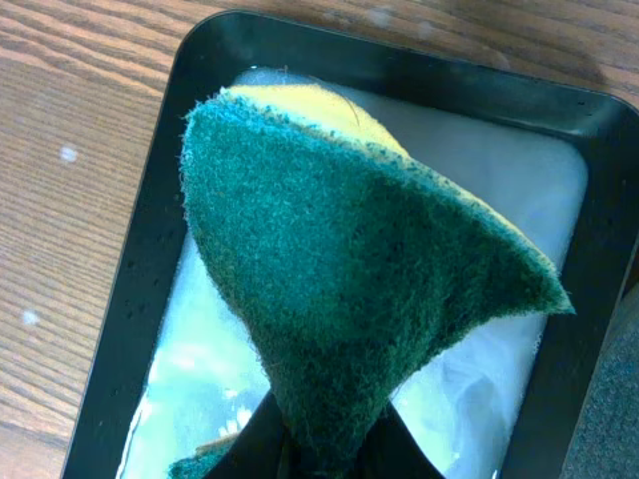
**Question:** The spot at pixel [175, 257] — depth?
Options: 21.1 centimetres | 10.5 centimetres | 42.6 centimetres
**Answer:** 21.1 centimetres

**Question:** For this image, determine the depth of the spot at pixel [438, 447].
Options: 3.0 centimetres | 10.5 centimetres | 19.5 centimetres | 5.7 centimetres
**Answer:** 19.5 centimetres

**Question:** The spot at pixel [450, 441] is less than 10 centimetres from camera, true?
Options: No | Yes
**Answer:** No

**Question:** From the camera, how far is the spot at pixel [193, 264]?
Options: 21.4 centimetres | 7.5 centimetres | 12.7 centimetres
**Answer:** 21.4 centimetres

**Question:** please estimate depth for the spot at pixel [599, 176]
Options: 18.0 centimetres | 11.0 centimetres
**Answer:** 18.0 centimetres

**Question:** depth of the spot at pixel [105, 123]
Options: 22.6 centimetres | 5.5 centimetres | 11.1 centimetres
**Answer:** 22.6 centimetres

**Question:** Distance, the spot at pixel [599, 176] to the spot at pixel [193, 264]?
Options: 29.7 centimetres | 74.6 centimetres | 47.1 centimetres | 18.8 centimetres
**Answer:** 18.8 centimetres

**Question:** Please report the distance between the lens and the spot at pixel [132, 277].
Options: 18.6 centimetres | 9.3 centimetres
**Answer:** 18.6 centimetres

